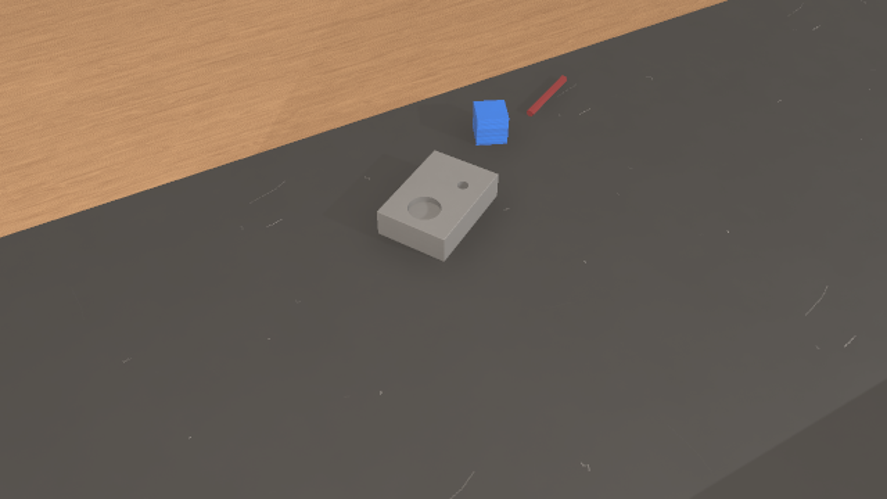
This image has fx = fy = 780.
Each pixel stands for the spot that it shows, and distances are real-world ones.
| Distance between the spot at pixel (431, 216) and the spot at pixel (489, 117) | 5.5 inches |
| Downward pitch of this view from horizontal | 46° |
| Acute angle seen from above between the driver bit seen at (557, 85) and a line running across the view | 56° |
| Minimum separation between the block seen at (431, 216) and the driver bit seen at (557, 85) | 4.9 inches |
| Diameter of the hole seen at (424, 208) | 1.2 inches |
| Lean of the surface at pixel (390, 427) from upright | 90° |
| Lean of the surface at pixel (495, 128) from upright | 0° |
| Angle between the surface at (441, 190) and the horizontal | 0° |
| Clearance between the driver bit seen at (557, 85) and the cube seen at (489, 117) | 1.2 inches |
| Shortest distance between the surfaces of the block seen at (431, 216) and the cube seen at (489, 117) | 2.2 inches |
